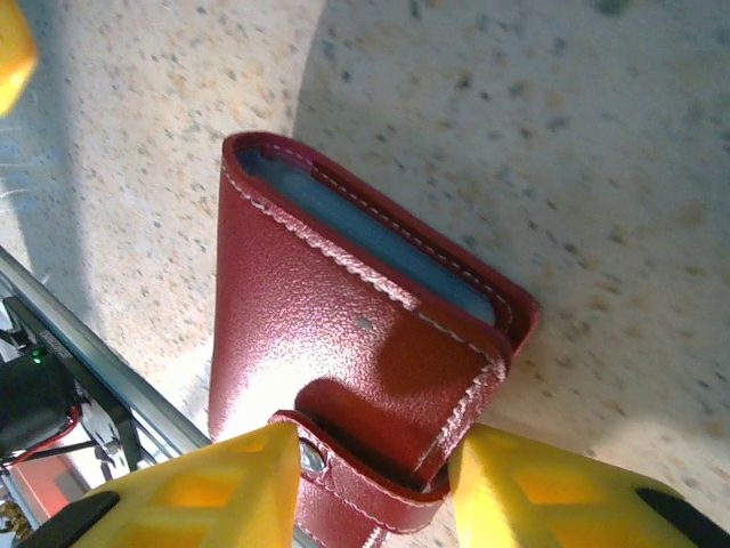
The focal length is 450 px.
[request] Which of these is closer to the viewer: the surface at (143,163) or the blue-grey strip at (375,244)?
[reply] blue-grey strip at (375,244)
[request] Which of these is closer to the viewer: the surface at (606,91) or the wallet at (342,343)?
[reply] surface at (606,91)
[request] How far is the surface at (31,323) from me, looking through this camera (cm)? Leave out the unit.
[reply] 35.1
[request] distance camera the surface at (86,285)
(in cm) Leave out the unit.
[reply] 25.2
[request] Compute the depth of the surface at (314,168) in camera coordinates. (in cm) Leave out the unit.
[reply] 9.5
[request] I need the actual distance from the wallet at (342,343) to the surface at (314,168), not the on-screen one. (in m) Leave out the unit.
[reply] 0.037
